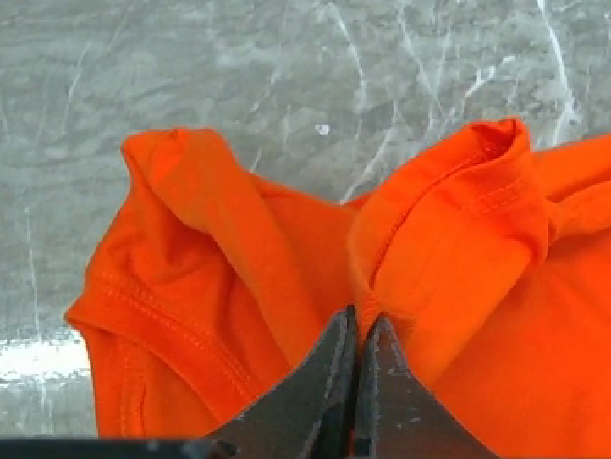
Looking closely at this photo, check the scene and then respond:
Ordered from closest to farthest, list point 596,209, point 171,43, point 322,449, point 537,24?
point 322,449
point 596,209
point 171,43
point 537,24

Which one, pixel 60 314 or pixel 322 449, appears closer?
pixel 322 449

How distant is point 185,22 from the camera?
34.9cm

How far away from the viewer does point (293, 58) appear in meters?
0.352

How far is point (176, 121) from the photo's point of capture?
33.5 cm

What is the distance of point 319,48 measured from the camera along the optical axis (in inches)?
14.01

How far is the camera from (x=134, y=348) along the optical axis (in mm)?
291

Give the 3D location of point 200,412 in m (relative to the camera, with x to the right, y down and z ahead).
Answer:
(-0.044, 0.079, 0.290)

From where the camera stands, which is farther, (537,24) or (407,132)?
(537,24)

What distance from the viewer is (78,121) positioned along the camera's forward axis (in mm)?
329

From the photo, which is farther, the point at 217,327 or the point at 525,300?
the point at 525,300

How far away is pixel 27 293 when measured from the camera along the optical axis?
306 millimetres

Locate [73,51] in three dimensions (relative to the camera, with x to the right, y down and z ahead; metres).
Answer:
(-0.110, -0.085, 0.337)

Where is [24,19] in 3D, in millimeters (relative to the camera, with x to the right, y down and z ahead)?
(-133, -100, 338)

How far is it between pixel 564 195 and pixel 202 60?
0.196 meters

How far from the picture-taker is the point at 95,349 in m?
0.296

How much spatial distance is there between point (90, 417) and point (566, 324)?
23.1 cm

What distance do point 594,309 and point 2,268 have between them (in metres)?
0.286

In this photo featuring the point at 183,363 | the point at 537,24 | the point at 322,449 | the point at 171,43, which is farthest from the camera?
the point at 537,24

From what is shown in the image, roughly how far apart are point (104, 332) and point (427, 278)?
0.157 meters

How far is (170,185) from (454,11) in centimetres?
19.4

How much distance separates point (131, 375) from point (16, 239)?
0.082 metres

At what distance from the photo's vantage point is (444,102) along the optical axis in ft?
1.175
